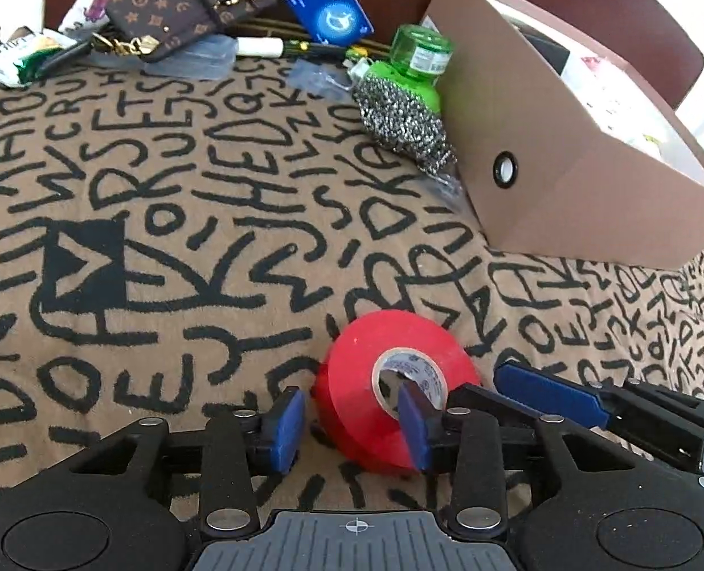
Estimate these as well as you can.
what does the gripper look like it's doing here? It looks like it's grasping, or about to grasp, the red roll of tape.
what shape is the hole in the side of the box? The hole in the side of the box is round.
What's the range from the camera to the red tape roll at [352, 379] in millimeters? 159
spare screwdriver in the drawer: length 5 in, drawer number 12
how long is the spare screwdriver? The spare screwdriver is 5 in long.
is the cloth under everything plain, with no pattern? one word No
